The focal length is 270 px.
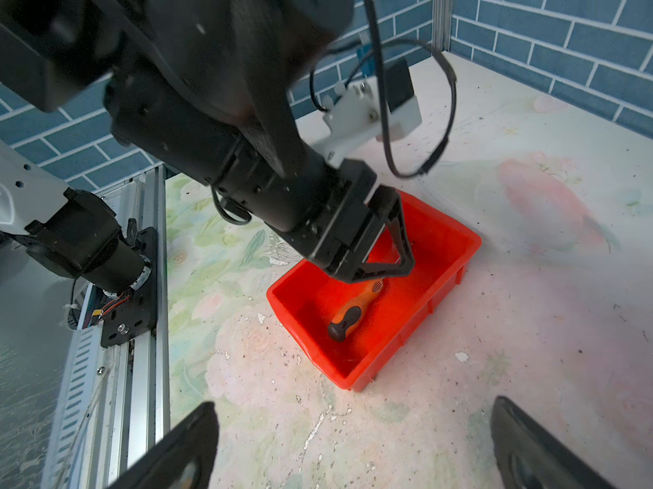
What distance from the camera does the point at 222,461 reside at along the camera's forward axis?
27.1 centimetres

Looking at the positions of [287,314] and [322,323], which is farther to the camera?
[322,323]

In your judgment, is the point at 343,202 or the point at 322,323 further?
the point at 322,323

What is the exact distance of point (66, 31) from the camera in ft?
0.385

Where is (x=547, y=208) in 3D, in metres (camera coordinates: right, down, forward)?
(0.290, -0.044, 0.340)

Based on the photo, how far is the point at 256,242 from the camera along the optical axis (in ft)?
1.435

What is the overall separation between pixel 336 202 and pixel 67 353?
46.0 cm

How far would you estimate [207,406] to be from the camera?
9.1 centimetres

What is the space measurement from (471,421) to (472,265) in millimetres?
159

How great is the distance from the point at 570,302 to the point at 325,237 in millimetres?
279

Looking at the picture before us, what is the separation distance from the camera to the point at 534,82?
513 mm

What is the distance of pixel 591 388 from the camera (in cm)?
22.3

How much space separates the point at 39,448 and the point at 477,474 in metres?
0.467

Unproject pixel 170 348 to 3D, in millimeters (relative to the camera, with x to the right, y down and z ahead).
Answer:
(-198, 126, 366)

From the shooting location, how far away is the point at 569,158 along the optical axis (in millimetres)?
375

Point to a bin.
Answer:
[387, 326]

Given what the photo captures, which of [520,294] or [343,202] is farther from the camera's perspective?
[520,294]

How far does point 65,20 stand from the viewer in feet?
0.379
